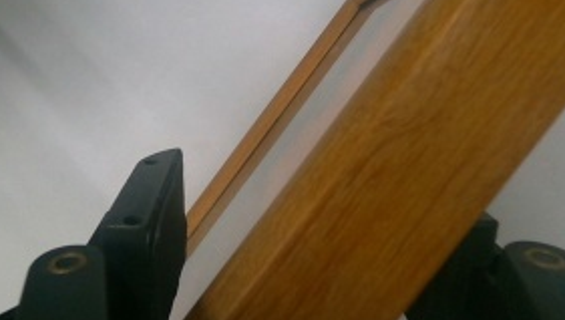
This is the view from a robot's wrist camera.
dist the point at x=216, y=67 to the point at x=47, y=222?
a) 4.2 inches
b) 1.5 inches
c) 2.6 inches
a
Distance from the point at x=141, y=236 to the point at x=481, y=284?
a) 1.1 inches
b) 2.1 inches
b
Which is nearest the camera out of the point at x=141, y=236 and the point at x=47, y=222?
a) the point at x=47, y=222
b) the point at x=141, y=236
b
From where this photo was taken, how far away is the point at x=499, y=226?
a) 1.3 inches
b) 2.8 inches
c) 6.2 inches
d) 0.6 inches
c
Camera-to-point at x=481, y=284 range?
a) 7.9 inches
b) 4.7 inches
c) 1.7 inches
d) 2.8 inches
d
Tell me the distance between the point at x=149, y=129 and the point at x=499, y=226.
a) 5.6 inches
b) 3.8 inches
a
